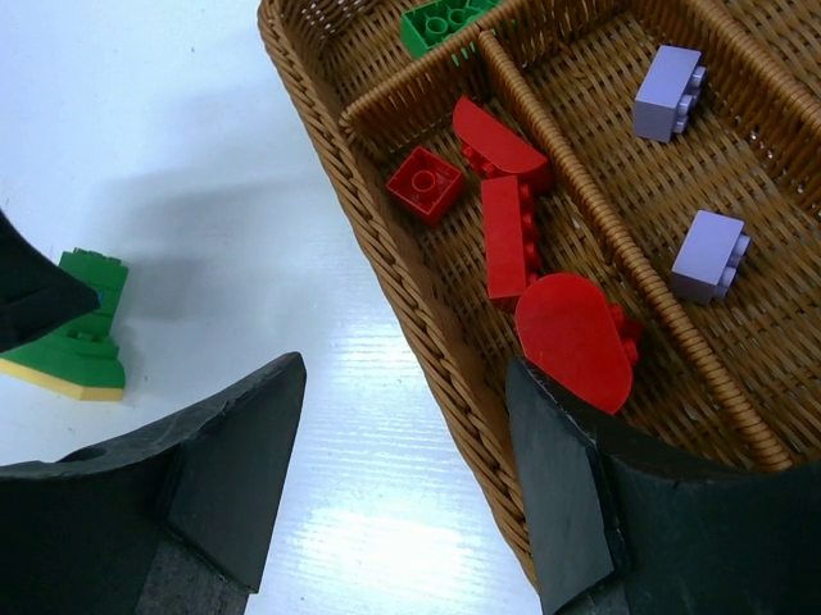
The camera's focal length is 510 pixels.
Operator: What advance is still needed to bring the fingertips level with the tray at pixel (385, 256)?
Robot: Approx. 9.4cm.
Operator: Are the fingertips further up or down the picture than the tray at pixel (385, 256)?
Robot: Down.
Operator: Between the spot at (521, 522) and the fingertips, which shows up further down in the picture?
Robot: The spot at (521, 522).
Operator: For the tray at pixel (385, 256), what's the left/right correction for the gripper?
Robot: Left 1.3cm.
